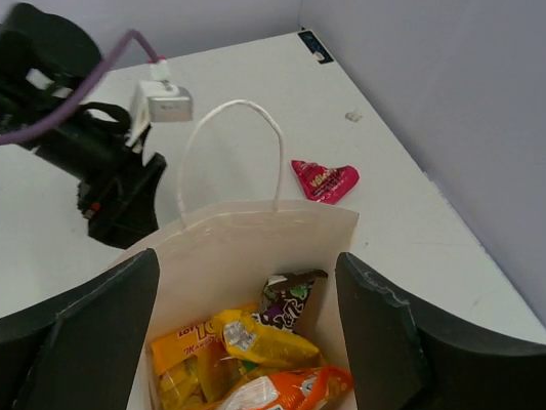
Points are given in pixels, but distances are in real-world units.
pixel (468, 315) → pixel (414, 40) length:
426 mm.
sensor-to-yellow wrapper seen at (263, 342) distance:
375 mm.
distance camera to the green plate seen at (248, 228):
No green plate in view.
